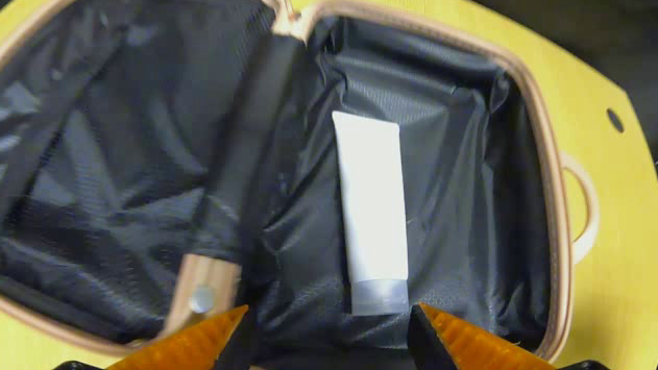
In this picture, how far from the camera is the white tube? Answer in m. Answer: 0.252 metres
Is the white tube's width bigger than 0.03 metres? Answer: yes
